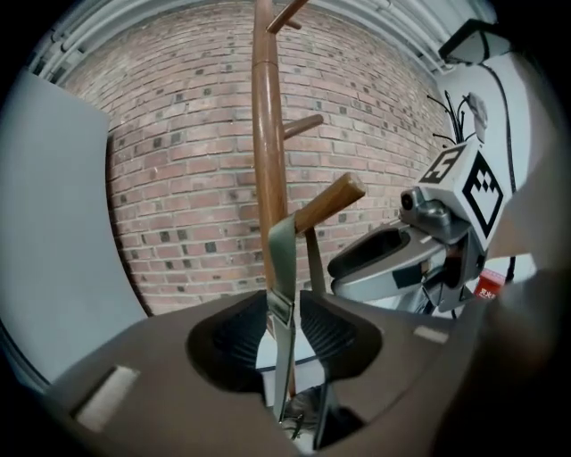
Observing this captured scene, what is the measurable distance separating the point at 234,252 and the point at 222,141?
39.7cm

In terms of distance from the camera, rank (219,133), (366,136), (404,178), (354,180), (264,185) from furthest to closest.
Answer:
1. (404,178)
2. (366,136)
3. (219,133)
4. (264,185)
5. (354,180)

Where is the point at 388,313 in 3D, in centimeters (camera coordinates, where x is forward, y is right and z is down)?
(5.0, 5.1, 4.3)

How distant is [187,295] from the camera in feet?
1.576

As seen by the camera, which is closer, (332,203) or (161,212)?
(332,203)

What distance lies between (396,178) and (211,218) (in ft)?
2.909

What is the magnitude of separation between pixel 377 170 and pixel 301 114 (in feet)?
1.395

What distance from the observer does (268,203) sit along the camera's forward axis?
137mm

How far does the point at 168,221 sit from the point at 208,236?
16.6 centimetres

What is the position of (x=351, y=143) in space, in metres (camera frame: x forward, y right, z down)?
(0.477, 0.282, -0.356)

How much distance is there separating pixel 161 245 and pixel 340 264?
0.602m

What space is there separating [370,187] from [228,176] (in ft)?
1.956

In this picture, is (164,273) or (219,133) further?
(164,273)

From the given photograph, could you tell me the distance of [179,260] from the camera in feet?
1.447

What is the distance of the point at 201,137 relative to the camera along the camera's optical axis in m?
0.363

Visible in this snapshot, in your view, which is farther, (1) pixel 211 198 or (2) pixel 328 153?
(2) pixel 328 153

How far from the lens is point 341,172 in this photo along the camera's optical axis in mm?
497

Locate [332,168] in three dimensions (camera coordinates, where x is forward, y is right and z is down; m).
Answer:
(0.485, 0.185, -0.233)

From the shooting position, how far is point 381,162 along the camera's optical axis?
528 millimetres

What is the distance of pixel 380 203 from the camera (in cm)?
57.5

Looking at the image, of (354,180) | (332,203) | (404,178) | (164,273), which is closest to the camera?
(354,180)

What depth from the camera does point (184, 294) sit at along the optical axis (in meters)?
0.476

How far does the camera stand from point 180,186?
38.6 centimetres
